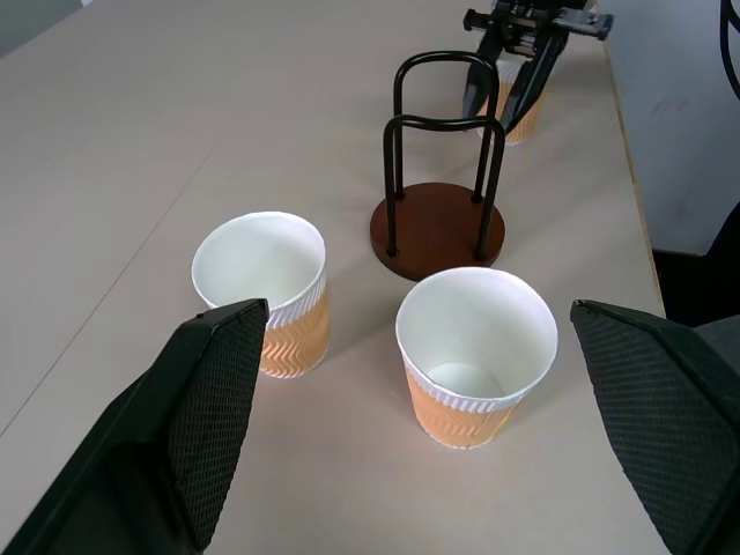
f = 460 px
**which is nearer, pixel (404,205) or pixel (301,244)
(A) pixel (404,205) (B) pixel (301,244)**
B

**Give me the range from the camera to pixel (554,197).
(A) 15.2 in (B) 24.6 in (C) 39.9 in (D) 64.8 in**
A

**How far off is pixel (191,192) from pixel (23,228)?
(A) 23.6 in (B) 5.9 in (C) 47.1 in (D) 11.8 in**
B

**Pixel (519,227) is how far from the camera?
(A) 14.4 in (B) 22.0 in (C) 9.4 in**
A

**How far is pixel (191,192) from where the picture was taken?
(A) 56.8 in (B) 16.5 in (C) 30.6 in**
B

